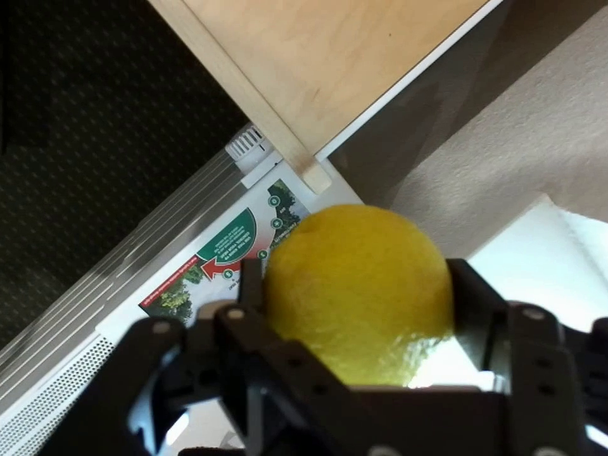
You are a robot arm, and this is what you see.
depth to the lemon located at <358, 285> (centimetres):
14.1
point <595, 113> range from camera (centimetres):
41.2
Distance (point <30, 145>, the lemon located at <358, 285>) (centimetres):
104.0
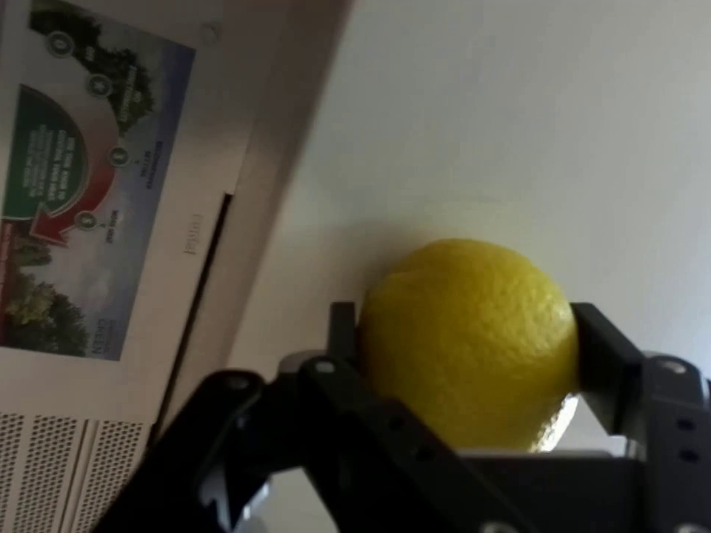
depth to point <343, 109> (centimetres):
15.2
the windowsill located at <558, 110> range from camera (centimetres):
17.2
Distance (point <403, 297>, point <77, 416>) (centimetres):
31.9
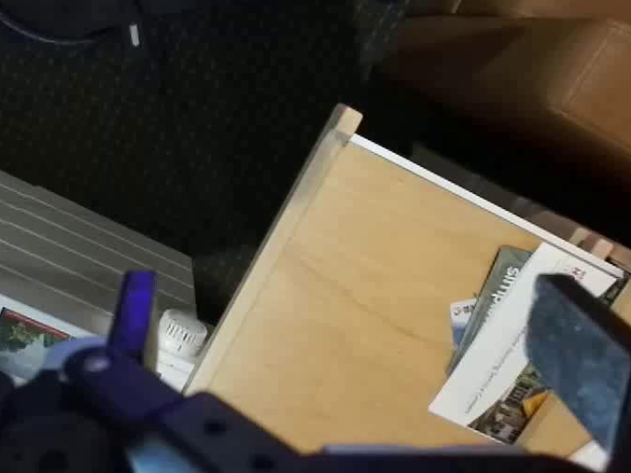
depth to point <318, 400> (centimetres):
76.1
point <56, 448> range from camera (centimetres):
10.9
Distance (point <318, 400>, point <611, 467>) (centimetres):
68.8
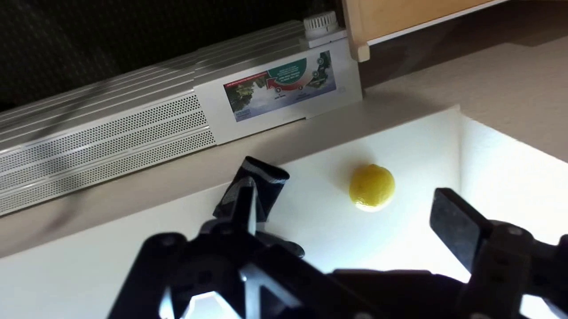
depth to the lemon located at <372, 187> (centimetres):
46.9
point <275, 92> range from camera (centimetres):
61.1
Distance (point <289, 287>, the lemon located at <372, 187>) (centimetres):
40.7
